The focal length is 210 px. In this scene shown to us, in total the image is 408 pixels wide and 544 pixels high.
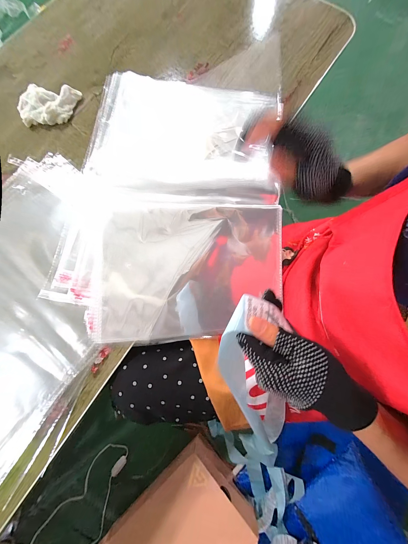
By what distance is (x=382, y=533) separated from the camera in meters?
0.612

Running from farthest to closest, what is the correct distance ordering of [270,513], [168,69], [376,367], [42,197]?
1. [270,513]
2. [168,69]
3. [42,197]
4. [376,367]

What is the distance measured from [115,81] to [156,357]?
20.30 inches

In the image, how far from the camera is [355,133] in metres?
0.948

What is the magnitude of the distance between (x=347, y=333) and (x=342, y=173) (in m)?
0.187

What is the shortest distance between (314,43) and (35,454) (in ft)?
2.872

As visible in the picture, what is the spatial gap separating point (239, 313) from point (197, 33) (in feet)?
1.994

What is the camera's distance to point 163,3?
45.8 centimetres

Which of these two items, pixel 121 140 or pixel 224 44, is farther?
pixel 224 44

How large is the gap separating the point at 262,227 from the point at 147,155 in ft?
0.799

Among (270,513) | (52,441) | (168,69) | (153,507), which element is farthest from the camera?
(270,513)

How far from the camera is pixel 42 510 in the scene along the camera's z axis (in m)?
0.644

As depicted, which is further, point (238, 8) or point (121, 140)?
point (238, 8)

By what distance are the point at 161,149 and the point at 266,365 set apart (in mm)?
385

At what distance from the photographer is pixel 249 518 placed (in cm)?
54.2

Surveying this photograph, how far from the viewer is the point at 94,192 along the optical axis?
0.361 m

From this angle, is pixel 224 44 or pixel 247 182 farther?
pixel 224 44

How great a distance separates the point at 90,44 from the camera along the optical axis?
44.1cm

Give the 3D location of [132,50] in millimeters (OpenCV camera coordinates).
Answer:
(-147, -458, 433)

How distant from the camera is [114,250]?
1.112ft

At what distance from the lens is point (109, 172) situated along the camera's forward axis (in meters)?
0.370

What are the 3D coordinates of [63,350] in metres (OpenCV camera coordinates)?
(-0.213, 0.118, 0.317)

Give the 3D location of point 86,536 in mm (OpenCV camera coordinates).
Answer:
(-372, 837, 662)
